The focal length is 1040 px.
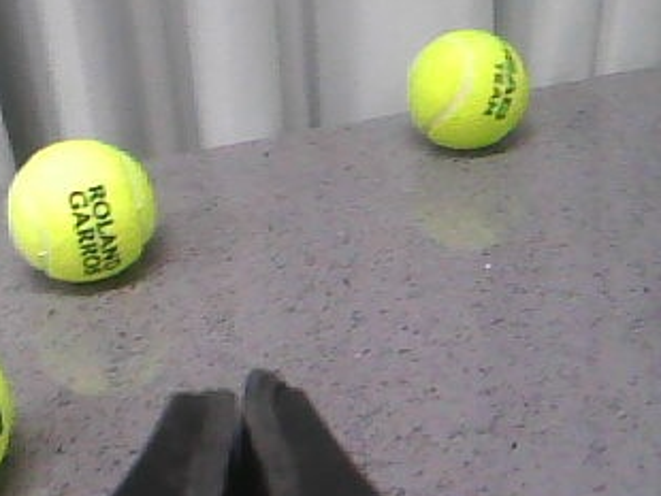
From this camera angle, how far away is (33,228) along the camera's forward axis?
45.7 centimetres

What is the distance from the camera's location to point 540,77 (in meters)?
0.682

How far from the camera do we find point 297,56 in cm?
64.3

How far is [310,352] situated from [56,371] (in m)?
0.104

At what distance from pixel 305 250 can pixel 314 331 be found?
0.073 metres

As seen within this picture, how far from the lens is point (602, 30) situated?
68.4 centimetres

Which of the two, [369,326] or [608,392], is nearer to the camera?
[608,392]

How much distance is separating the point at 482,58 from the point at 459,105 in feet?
0.091

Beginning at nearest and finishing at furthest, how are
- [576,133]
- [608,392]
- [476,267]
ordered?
1. [608,392]
2. [476,267]
3. [576,133]

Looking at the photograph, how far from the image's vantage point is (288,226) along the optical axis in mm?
526

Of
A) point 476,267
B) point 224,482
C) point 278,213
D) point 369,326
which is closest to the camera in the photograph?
point 224,482

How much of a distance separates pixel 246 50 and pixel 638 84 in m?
0.246

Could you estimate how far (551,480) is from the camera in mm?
354

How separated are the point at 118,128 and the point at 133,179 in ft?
0.506

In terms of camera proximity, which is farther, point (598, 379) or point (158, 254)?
point (158, 254)

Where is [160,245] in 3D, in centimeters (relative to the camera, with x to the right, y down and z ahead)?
(-8.4, -0.1, 51.6)

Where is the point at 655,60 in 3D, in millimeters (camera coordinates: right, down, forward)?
(210, -122, 702)

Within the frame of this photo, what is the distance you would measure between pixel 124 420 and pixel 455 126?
26.0 cm

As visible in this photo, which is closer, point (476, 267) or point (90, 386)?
point (90, 386)

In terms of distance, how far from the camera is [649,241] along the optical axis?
1.610ft

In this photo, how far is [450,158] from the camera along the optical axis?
1.931 feet

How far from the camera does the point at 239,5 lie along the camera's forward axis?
23.31 inches

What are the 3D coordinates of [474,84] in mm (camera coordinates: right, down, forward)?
(75, -86, 555)
